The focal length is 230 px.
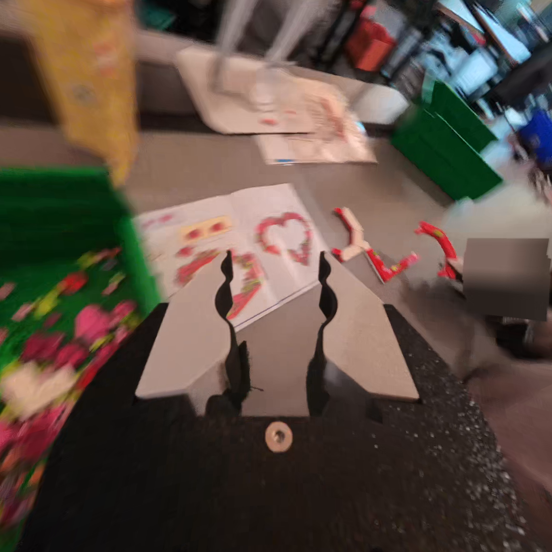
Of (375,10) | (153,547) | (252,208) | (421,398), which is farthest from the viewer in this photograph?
(375,10)

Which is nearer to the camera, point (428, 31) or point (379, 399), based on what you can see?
point (379, 399)

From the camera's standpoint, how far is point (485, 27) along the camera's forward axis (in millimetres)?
2714

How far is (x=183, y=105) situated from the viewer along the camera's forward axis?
0.34 m

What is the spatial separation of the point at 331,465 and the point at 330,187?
442 millimetres

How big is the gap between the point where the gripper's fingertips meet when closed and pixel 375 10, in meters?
5.26

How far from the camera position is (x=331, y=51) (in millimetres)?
2194

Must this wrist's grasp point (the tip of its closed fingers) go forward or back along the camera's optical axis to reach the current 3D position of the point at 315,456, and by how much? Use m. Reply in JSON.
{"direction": "back", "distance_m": 0.105}

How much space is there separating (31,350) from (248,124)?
15.63 inches

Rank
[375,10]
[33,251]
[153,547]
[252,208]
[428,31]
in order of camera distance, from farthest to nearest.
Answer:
[375,10] > [428,31] > [252,208] > [33,251] > [153,547]

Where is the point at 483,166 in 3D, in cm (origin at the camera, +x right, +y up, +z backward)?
(48.1, 25.4, -53.6)

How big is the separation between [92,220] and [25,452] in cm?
17.9

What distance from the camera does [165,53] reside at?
1.179 ft

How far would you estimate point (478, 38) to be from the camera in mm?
2653

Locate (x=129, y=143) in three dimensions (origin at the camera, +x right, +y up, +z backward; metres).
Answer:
(-0.165, 0.150, -0.261)

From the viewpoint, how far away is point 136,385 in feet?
0.21

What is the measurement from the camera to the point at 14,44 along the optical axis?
26.5 centimetres

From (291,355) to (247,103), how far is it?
412mm

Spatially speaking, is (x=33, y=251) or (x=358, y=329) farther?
(x=33, y=251)

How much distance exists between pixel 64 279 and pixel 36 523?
0.763ft

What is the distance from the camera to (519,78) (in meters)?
1.28

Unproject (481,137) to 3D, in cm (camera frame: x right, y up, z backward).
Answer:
(57.9, 39.1, -65.2)

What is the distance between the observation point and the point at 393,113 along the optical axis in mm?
649

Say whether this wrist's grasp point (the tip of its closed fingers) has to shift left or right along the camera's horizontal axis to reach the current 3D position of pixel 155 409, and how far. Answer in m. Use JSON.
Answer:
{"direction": "left", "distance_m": 0.030}

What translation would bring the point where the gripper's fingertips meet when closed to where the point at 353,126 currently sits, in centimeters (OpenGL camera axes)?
(17.7, 32.5, -37.7)

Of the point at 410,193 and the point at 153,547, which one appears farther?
the point at 410,193

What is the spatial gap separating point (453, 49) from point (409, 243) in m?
5.19
